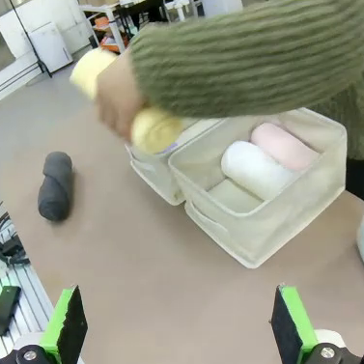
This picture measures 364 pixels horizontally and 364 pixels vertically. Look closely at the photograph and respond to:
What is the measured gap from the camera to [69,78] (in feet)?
12.356

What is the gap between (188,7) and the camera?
3353mm

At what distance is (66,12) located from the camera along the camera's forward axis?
404.2 centimetres

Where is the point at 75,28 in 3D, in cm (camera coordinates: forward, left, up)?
(422.6, 139.3, 205.8)

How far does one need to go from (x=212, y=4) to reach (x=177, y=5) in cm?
32.9

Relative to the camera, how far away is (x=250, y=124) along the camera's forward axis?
73.4 cm

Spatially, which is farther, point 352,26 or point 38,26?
point 38,26

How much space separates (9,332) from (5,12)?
4083 millimetres

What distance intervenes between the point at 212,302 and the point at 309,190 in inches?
10.01

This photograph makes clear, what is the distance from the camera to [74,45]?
4.343 metres

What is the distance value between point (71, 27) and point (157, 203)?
13.896 feet

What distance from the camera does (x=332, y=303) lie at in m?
0.515

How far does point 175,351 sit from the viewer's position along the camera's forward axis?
1.741ft

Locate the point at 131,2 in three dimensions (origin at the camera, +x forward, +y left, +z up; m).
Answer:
(2.833, 0.435, 1.607)

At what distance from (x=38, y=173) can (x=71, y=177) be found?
0.174 meters

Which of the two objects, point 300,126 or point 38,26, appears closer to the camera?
point 300,126

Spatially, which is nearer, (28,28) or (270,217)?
(270,217)

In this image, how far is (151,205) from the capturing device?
0.777 m

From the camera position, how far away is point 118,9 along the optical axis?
2.907 metres

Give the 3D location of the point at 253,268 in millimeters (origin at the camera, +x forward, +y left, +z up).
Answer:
(603, -128, -153)

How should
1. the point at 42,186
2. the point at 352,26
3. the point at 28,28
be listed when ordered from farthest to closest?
1. the point at 28,28
2. the point at 42,186
3. the point at 352,26

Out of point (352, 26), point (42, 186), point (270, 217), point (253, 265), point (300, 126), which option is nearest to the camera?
point (352, 26)

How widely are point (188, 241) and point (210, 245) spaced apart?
0.045 meters
